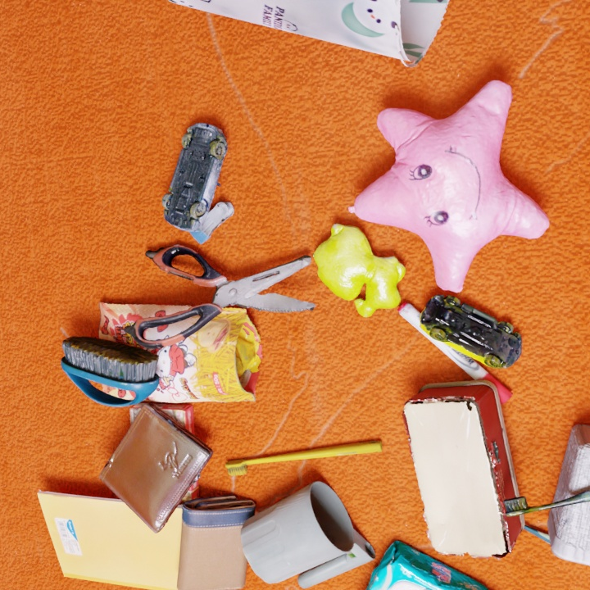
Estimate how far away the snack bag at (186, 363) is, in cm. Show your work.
Edges: (99, 337), (260, 343)
Real size ≈ 19.0 cm
Apparent size = sqrt((260 - 99)^2 + (343 - 337)^2) = 161 px
Focal length ≈ 750 px
Distance from the camera = focal length * real size / apparent size = 750 * 19.0 / 161 = 88.5 cm
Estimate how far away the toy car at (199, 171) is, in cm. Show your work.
Edges: (212, 124), (179, 229)
Real size ≈ 12.2 cm
Apparent size = sqrt((212 - 179)^2 + (229 - 124)^2) = 110 px
Distance from the camera = focal length * real size / apparent size = 750 * 12.2 / 110 = 83.2 cm
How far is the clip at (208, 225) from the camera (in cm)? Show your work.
Edges: (230, 202), (194, 239)
Real size ≈ 5.8 cm
Apparent size = sqrt((230 - 194)^2 + (239 - 202)^2) = 52 px
Distance from the camera = focal length * real size / apparent size = 750 * 5.8 / 52 = 83.7 cm
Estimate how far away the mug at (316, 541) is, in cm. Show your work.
Edges: (253, 571), (349, 517)
Real size ≈ 12.7 cm
Apparent size = sqrt((349 - 253)^2 + (571 - 517)^2) = 110 px
Distance from the camera = focal length * real size / apparent size = 750 * 12.7 / 110 = 86.6 cm
